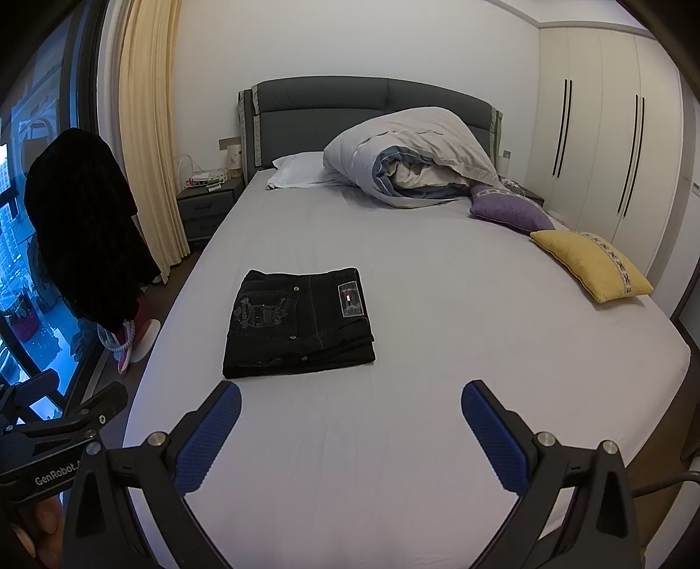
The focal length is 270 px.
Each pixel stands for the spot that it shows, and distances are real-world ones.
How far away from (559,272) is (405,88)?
1995 mm

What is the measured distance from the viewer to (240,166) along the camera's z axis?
1.835 m

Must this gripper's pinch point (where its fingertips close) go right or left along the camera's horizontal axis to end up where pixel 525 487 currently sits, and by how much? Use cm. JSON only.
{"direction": "right", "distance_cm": 5.1}

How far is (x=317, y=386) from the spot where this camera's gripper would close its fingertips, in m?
0.279

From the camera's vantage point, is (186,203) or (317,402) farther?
(186,203)

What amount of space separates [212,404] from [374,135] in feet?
4.109

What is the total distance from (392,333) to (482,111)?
2.747 m

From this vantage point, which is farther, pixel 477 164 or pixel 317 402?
pixel 477 164

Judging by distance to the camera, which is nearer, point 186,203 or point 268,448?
point 268,448

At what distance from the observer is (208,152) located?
181.4 centimetres

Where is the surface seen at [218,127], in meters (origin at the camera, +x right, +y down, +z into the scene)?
(-1.120, -1.465, 1.707)

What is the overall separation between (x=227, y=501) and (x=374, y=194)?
111.8 centimetres

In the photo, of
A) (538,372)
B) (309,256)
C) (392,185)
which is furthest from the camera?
(392,185)

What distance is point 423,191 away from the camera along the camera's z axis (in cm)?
113.4

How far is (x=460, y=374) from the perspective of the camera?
16.33 inches

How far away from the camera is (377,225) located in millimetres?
906

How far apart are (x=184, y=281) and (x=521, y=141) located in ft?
12.151

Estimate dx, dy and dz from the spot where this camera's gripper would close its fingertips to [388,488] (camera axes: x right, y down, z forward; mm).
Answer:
(44, 190, 136)

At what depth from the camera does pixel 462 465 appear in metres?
0.285

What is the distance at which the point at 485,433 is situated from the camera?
89 mm

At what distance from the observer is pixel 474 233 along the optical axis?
901mm

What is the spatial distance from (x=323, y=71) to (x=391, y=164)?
151.4 cm

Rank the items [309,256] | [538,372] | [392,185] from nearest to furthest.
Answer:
1. [538,372]
2. [309,256]
3. [392,185]

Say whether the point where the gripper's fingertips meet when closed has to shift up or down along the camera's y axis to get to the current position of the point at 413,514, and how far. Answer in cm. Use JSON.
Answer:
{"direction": "down", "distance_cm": 21.4}

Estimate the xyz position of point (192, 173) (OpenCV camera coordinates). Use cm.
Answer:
(-139.0, -110.6, 184.5)

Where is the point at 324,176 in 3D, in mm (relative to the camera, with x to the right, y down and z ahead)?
(-154, -714, 1416)

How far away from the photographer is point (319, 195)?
1208 mm
